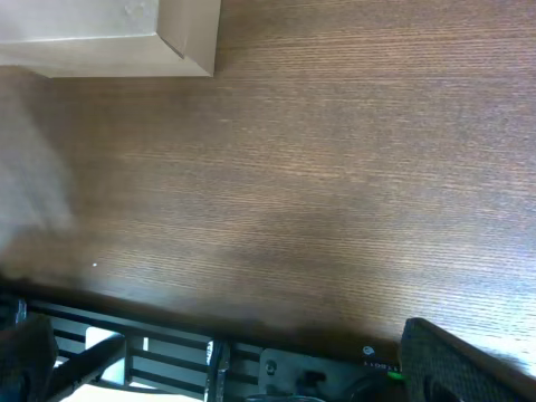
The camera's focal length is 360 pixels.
* **the box located at (67, 38) distance (gripper tips):** 0.250 m
